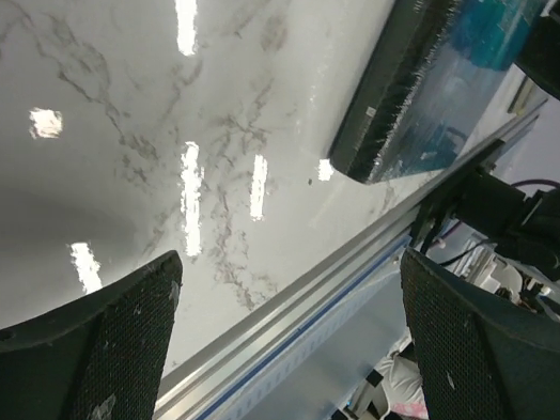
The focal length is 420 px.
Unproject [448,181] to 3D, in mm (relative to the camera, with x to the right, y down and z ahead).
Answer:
(175, -30, 429)

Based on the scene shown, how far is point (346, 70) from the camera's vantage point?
0.613 ft

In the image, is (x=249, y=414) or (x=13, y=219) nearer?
(x=13, y=219)

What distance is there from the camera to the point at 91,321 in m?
0.088

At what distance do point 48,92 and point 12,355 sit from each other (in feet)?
0.206

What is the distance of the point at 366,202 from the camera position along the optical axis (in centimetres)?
29.7

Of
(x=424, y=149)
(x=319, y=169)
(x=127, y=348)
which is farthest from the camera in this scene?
(x=424, y=149)

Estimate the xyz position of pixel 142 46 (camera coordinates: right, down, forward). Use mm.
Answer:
(-36, -43, 111)

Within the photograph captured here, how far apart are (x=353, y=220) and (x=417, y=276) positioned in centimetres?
17.1

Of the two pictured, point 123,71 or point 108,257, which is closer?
point 123,71

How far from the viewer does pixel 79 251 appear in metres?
0.133

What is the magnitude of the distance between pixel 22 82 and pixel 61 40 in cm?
1.3

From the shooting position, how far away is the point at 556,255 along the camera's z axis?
1.267 feet

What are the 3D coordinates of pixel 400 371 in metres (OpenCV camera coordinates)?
(0.929, 1.247, 3.198)

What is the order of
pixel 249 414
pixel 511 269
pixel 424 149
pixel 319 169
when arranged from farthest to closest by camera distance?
pixel 511 269, pixel 249 414, pixel 424 149, pixel 319 169

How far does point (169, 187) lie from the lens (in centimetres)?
14.6

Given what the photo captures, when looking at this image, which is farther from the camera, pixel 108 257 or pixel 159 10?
pixel 108 257

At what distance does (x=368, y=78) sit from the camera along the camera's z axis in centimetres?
19.6

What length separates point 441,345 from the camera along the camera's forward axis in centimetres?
10.8

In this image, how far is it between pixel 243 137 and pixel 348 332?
1.203 ft

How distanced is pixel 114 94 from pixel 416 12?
13.5cm

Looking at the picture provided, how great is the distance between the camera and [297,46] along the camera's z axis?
155 mm

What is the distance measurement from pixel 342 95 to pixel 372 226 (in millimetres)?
163
